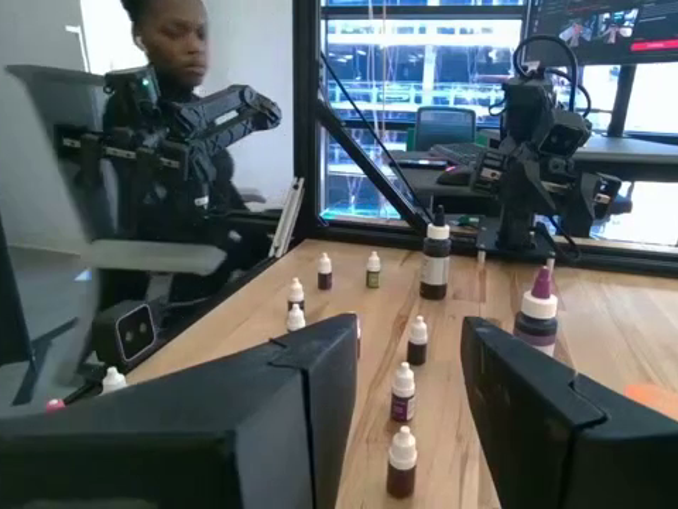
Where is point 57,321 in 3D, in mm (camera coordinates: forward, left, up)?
(2303, 1349, -324)

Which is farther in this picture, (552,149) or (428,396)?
(552,149)

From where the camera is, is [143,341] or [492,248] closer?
[143,341]

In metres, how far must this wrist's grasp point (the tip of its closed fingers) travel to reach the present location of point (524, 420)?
0.040

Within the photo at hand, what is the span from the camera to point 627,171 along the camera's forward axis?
97.9cm

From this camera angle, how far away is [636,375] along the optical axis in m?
0.428

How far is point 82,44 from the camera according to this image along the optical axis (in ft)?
8.665

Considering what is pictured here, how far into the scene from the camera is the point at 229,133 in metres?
0.919

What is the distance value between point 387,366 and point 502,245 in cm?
39.5

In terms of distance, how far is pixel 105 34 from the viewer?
8.639ft

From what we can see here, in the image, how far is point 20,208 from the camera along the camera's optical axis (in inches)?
122.12

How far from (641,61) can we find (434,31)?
2.687 m

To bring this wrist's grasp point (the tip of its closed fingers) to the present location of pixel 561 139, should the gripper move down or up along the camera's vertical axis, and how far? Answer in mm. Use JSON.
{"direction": "up", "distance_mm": 158}

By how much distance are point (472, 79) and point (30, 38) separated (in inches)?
110.23

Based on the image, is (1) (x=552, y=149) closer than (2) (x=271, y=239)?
Yes

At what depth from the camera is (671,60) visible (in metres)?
0.938

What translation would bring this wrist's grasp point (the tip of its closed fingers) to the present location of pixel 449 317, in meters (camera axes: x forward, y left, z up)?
(0.435, -0.115, -0.056)

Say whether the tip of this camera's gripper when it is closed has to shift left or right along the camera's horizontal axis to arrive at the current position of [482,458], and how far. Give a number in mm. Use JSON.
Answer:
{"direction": "right", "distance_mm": 87}

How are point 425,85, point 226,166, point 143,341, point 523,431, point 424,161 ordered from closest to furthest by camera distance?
point 523,431 < point 143,341 < point 226,166 < point 424,161 < point 425,85

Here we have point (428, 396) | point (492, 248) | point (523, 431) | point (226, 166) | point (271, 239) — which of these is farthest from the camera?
point (226, 166)

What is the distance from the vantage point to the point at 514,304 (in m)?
0.574

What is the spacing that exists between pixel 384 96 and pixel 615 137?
2.448m

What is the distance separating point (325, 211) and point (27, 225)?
3.033 m

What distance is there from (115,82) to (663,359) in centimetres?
86.7

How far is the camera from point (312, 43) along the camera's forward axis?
0.716 meters

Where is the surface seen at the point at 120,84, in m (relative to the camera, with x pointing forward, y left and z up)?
(0.773, 0.353, 0.277)

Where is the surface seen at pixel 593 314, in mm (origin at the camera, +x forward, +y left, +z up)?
(548, -317, -75)
